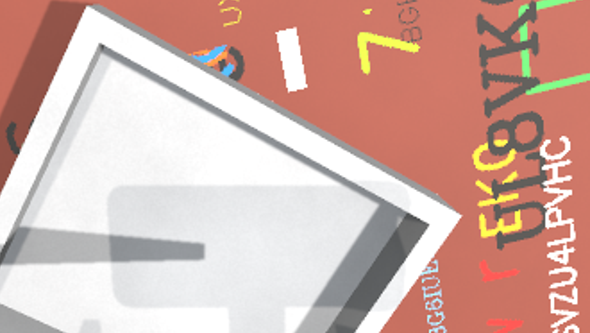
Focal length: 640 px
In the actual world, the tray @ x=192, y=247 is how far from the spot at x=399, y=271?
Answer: 6.0 centimeters
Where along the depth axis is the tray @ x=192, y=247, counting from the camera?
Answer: 18.7 centimeters
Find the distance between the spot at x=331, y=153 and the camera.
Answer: 16.8 centimeters
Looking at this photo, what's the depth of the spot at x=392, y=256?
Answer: 18.7 centimeters
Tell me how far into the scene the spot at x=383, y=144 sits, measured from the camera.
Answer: 19.0 centimeters
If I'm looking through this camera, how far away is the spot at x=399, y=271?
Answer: 18.0 centimeters
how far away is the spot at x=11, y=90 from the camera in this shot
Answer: 17.1 centimeters
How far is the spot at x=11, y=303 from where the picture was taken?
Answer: 18.3 centimeters
